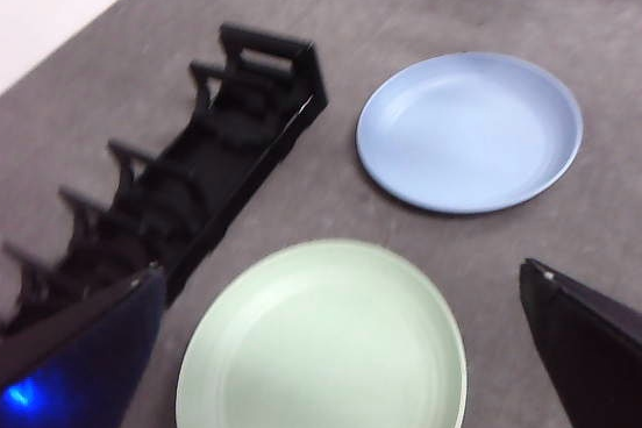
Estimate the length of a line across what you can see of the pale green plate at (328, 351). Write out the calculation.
Physical size ≈ 19.7 cm
Opposite edges: (190, 345), (462, 345)
Apparent size = 462 - 190 = 272 px
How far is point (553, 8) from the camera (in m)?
0.612
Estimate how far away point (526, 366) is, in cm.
36.6
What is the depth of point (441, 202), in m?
0.456
